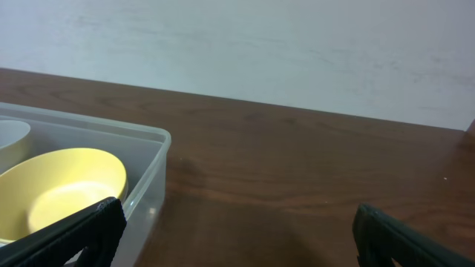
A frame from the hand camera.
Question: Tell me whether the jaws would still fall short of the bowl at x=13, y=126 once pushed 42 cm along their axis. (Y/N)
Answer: N

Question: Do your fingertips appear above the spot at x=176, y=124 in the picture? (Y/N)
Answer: N

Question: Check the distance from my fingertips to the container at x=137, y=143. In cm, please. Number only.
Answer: 21.5

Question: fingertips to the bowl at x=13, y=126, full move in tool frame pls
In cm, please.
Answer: 25.1 left, 3.4 down, 17.4 forward

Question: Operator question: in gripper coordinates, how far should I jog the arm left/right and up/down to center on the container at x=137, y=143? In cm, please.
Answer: 11.3 left, 5.5 down

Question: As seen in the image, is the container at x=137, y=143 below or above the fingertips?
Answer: above

